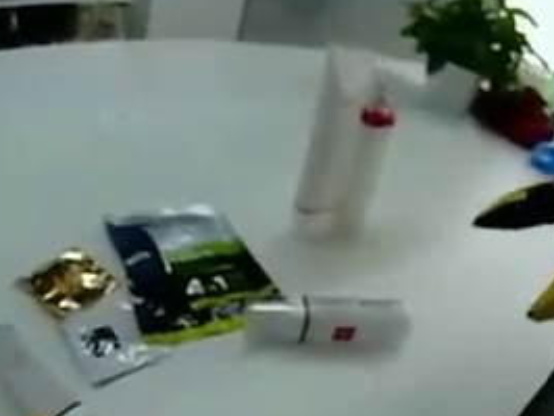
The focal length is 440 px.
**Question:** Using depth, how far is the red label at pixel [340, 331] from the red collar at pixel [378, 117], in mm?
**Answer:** 204 millimetres

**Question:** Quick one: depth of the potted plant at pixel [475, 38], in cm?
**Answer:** 92.6 centimetres

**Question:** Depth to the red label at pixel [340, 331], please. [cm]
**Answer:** 30.5 centimetres

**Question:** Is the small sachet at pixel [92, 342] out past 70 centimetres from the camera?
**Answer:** nope

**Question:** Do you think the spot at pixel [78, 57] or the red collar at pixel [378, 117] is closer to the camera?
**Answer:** the red collar at pixel [378, 117]

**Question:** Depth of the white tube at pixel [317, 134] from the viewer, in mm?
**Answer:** 375 millimetres

